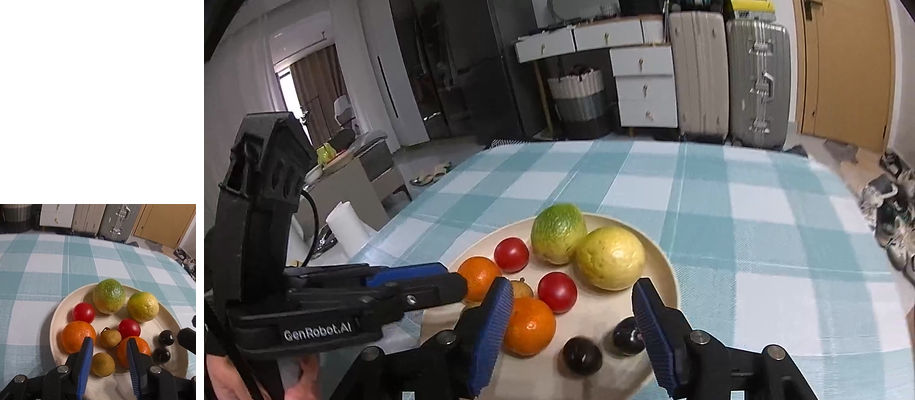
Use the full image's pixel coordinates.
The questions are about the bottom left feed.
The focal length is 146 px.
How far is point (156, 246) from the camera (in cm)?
201.3
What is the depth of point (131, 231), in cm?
195.8
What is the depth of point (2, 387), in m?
0.11
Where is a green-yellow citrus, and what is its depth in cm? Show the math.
Location: (109, 296)
Edge pixels: (98, 283), (119, 310)
Apparent span = √((119 - 98)² + (310 - 283)²) = 34 px
Physical span ≈ 4.8 cm
Distance = focal length · physical span / apparent span = 146 · 4.8 / 34 = 20.6 cm
